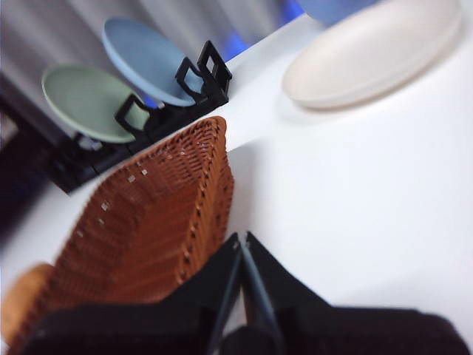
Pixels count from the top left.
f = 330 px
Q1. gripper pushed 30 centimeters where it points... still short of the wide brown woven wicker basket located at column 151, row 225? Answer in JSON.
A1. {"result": false}

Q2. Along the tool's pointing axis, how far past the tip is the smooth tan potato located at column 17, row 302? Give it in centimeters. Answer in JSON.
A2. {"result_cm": 14.2}

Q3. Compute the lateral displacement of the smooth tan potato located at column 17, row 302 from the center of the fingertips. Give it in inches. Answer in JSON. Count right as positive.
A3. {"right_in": -8.2}

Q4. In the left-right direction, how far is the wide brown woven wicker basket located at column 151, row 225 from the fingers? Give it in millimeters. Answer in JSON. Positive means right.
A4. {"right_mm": -109}

